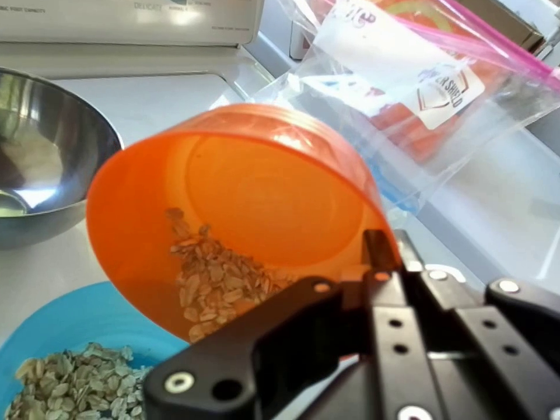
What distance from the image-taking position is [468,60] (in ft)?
0.94

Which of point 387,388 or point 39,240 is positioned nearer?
point 387,388

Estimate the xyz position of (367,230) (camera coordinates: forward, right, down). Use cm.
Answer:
(16.4, 3.4, 0.8)

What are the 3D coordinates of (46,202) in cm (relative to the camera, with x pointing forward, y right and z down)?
(27.4, -14.4, -0.5)

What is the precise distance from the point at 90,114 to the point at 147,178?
135mm

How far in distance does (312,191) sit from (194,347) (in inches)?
3.98

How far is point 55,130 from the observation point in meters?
0.28

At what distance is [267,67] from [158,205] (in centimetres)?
48.5

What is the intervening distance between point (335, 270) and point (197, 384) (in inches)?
4.78

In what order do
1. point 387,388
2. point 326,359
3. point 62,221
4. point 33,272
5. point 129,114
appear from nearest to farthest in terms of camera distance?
point 387,388 < point 326,359 < point 62,221 < point 33,272 < point 129,114

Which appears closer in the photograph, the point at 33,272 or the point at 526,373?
the point at 526,373

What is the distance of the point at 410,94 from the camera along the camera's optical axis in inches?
11.62

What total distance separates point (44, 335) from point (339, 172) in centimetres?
16.2

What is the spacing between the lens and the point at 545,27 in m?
1.10

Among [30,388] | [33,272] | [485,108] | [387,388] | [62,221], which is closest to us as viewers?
[387,388]

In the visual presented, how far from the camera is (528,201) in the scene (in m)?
0.72

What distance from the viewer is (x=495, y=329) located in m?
0.09

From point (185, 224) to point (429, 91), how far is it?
19.4 cm

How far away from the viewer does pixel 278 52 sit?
636 millimetres

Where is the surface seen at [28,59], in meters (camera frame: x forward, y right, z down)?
(0.372, -0.210, -0.126)

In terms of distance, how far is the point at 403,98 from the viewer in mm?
297

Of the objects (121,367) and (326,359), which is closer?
(326,359)

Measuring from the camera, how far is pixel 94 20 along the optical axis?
40.2cm
